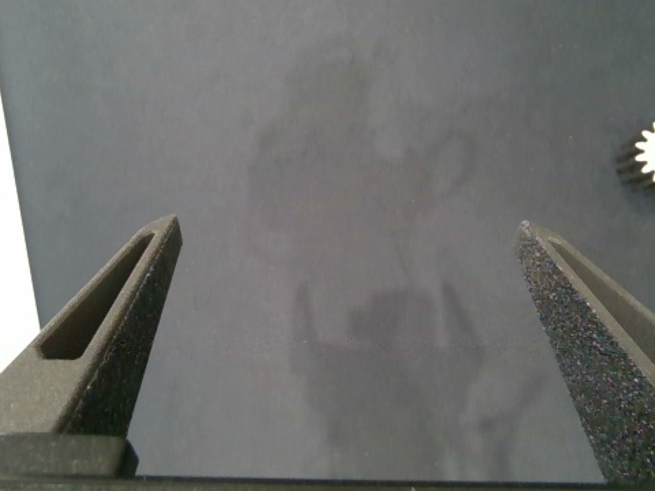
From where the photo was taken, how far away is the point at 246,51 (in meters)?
0.343

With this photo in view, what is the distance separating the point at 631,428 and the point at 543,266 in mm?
41

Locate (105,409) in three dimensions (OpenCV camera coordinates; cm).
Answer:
(-3.9, 2.9, 7.7)

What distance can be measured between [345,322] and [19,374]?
0.846 feet

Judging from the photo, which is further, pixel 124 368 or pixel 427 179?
pixel 427 179

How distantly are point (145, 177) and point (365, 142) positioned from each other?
17.4cm

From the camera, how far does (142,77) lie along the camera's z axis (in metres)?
0.352

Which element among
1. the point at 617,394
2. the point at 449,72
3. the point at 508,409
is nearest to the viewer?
the point at 617,394

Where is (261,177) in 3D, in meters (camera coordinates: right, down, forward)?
(-0.050, -0.051, 0.334)

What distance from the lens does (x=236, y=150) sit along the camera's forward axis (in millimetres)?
338

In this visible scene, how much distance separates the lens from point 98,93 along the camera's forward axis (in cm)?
35.6

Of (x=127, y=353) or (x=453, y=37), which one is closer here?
(x=127, y=353)

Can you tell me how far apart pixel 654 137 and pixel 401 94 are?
0.160 meters

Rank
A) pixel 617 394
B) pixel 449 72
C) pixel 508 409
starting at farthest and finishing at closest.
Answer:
1. pixel 449 72
2. pixel 508 409
3. pixel 617 394

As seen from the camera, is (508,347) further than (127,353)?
Yes

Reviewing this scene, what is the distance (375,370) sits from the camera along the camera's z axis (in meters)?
0.313

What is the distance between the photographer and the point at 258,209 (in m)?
0.332

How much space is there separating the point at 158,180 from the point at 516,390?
0.302 meters

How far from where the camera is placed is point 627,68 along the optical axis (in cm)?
30.7

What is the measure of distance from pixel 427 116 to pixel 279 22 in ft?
0.452

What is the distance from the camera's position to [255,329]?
1.068 feet

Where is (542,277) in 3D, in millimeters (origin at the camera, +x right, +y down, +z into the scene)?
(53, 8, 112)

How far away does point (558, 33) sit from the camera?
31.5 cm
